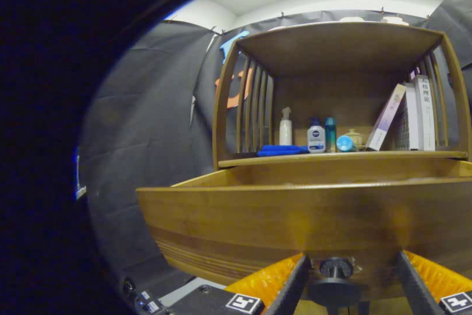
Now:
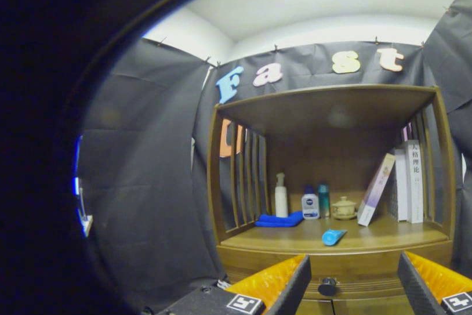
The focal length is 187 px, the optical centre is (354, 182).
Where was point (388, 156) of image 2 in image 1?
[398, 86]
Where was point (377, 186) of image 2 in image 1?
[389, 111]
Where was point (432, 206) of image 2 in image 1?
[444, 134]
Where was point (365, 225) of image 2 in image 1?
[375, 150]
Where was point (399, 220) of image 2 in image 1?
[410, 149]
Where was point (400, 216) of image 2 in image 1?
[412, 143]
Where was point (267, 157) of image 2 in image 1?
[274, 96]
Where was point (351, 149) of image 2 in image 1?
[360, 88]
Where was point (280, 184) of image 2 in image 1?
[285, 118]
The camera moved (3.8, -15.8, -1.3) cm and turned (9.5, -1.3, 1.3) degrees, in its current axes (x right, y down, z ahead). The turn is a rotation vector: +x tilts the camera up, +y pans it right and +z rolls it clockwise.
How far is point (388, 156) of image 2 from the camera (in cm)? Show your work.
In image 1: (398, 86)
Lens distortion: too large to triangulate
Depth ≈ 52.4 cm
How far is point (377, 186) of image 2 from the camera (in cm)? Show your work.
In image 1: (389, 111)
Lens distortion: too large to triangulate
Depth ≈ 52.1 cm
